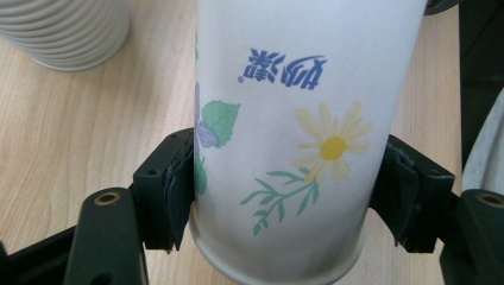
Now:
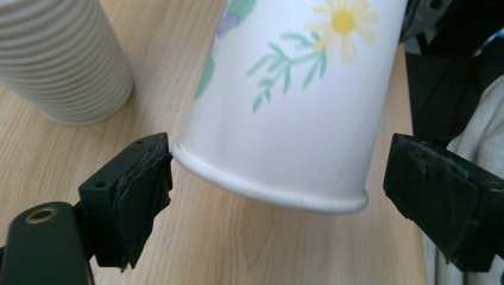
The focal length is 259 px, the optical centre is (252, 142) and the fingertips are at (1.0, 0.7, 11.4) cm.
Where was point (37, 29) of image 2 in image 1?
out of view
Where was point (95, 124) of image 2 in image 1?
[91, 69]
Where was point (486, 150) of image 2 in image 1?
out of view
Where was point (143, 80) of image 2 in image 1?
[141, 16]
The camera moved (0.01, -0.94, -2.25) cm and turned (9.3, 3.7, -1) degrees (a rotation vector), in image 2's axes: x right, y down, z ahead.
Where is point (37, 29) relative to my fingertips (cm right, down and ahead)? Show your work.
Same point in image 1: out of view, so can't triangulate
Depth ≈ 11.5 cm
Right of the camera = (x - centre x) · depth / focal length = (37 - 252) · 11.5 / 259 = -9.5 cm
Down from the camera = (y - centre y) · depth / focal length = (29 - 142) · 11.5 / 259 = -5.0 cm
Offset = (right, down, depth) - fingertips = (-9.5, -5.0, 11.5) - (1.0, 0.7, 11.4) = (-10.5, -5.7, 0.1) cm
Between the fingers? no
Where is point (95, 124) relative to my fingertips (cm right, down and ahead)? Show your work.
Same point in image 1: (91, 69)
Lens distortion: small
Corrected for the turn = (91, 69) rotated by (-9.3, -3.7, 1) degrees = (74, 108)
Parallax in x = 74 - 95 = -21 px
Pixels from centre = 74 - 252 = -178 px
Depth = (focal length · move right - pixels from centre · move ahead) / parallax = (259 · 0.01 - (-178) · (-2.25)) / (-21) = (2.59 - 400.5) / (-21) = -397.91 / (-21) = 18.9 cm
Right of the camera = (x - centre x) · depth / focal length = (95 - 252) · 18.9 / 259 = -11.5 cm
Down from the camera = (y - centre y) · depth / focal length = (124 - 142) · 18.9 / 259 = -1.3 cm
Offset = (right, down, depth) - fingertips = (-11.5, -1.3, 18.9) - (1.0, 0.7, 11.4) = (-12.5, -2.0, 7.5) cm
Between the fingers? no
